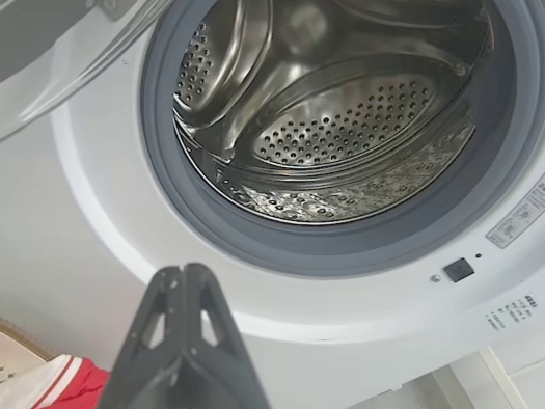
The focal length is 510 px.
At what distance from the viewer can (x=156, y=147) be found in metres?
0.479

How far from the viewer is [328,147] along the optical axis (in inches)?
34.30

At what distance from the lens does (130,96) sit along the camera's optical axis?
1.492ft

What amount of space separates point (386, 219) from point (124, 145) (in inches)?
10.95

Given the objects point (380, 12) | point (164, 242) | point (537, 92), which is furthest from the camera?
point (380, 12)

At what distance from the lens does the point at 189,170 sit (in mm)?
511

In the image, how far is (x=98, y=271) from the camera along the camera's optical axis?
0.530 meters

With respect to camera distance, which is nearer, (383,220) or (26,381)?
(26,381)

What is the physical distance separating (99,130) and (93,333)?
10.07 inches

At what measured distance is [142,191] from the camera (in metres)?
0.502

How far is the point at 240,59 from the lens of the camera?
2.701 ft

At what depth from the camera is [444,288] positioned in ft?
1.830

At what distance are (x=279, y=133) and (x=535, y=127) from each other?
45.8 centimetres

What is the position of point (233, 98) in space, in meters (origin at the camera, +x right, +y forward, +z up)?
(-0.069, 0.858, 0.174)

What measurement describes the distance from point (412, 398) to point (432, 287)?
4.042 feet

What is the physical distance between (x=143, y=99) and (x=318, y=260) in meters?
0.241

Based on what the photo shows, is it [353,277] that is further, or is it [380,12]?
[380,12]

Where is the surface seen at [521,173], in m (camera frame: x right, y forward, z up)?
(0.218, 0.494, 0.026)

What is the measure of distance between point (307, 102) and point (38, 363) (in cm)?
56.9

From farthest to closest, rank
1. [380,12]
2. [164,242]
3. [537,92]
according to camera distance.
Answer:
[380,12]
[164,242]
[537,92]

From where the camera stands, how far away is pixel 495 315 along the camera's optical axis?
55.1 cm

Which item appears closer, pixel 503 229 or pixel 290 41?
pixel 503 229

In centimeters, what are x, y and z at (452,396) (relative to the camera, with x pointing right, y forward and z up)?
(64.1, 190.2, -69.5)
